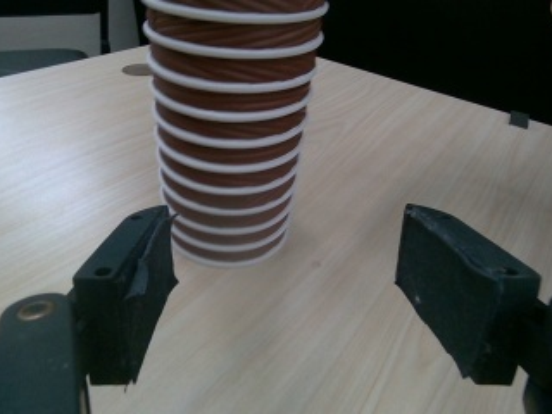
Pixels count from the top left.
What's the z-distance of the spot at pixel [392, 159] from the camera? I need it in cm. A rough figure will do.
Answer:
36
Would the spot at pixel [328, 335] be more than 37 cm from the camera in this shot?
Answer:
No
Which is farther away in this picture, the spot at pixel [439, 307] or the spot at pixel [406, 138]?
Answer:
spot at pixel [406, 138]
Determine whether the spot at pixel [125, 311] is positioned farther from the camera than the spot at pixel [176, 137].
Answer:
No
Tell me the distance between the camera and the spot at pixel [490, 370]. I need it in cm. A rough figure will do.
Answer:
8
